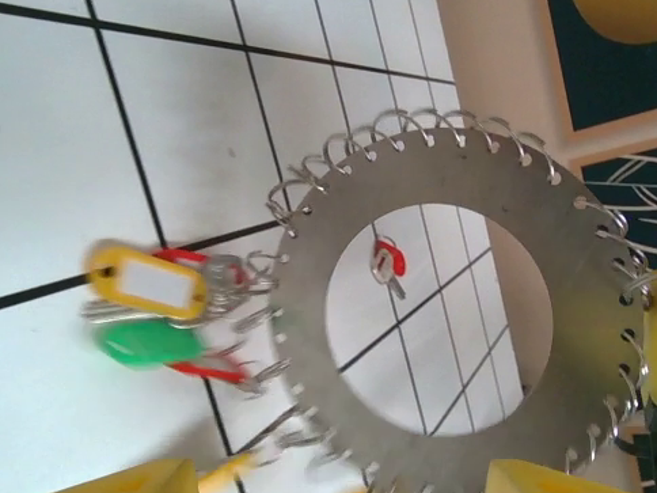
> Does nudging the silver key at <383, 261> on its left side, as the camera sees it, move it closer or farther, relative to the yellow tag at <126, 277>?
farther
> From the camera's view, to catch the silver key at <383, 261> before it topples sideways into the yellow tag at <126, 277>, put the support on its left or right side?
left
> Which of the silver key at <383, 261> or the yellow tag at <126, 277> could the wrist camera touch with a longer straight move?
the silver key
